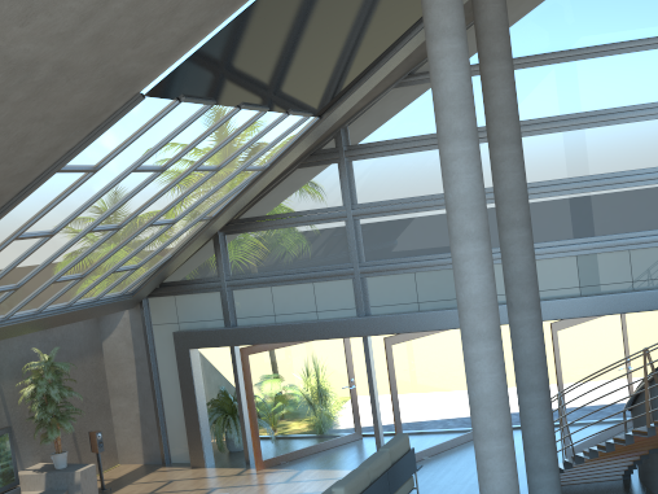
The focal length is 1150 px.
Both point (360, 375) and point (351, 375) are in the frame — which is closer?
point (351, 375)

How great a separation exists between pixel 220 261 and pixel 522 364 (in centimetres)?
722

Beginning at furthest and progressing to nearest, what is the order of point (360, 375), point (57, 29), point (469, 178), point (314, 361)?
point (360, 375) > point (314, 361) > point (469, 178) > point (57, 29)

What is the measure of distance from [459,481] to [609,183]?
4705 mm

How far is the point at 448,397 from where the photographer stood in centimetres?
1793

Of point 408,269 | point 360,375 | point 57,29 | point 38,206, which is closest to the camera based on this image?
point 57,29

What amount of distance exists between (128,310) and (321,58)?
7674 millimetres

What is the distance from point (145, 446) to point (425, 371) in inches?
214

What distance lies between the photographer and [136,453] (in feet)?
65.8

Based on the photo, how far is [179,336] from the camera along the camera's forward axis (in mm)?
18960

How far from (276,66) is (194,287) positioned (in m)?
6.74

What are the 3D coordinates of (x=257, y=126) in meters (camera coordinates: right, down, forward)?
(-0.90, -1.51, 14.68)

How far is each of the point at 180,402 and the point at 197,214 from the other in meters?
4.04

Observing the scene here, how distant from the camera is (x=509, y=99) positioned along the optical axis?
12.6m

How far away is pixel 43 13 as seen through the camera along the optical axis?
8821 millimetres

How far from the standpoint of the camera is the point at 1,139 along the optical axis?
10446 millimetres

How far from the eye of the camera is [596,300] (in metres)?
16.0

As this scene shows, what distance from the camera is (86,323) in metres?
19.8

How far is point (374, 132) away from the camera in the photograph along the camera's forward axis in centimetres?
1732

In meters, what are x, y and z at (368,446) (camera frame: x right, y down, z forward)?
(0.65, 3.30, 18.89)

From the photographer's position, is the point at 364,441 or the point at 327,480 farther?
the point at 364,441

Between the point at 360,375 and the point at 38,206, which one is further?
the point at 360,375

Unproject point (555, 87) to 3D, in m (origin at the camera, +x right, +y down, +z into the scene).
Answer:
(3.22, -2.27, 16.31)
